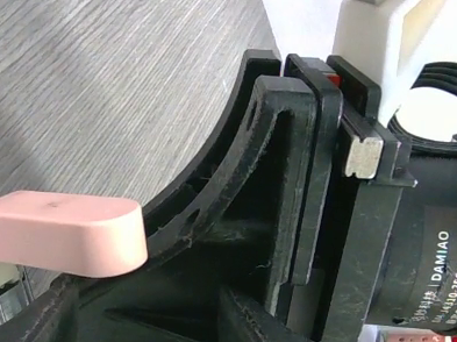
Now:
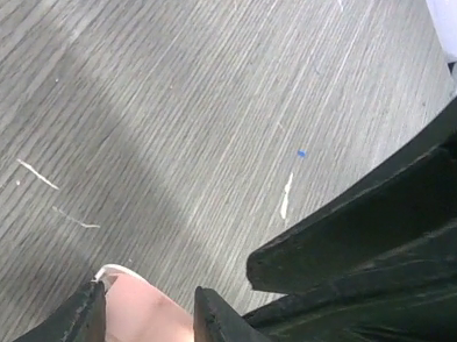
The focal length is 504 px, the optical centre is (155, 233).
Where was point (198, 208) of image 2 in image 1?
hidden
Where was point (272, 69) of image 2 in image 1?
[167, 129]
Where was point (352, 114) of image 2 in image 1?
hidden
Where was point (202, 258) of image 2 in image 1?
hidden
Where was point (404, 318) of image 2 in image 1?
moved
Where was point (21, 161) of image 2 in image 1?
out of view
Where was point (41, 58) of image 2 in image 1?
out of view
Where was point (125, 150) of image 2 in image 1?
[34, 180]
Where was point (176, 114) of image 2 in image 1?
[82, 155]
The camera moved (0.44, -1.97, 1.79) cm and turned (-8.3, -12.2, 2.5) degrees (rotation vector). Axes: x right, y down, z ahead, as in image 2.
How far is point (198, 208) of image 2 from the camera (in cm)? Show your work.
Same point in image 1: hidden, so can't triangulate
Depth ≈ 21.9 cm
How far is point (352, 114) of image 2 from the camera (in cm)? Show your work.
Same point in image 1: hidden, so can't triangulate
Depth ≈ 32.5 cm
